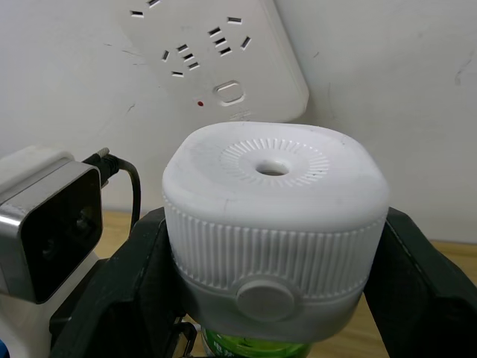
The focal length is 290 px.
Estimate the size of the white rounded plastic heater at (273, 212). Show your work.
True size ≈ 6.4 cm
Opposite edges: (266, 338), (279, 124)
Size in pixels = √((279 − 266)² + (338 − 124)²) = 214 px
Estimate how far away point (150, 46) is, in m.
0.191
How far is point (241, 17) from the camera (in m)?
0.166
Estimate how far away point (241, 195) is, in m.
0.062
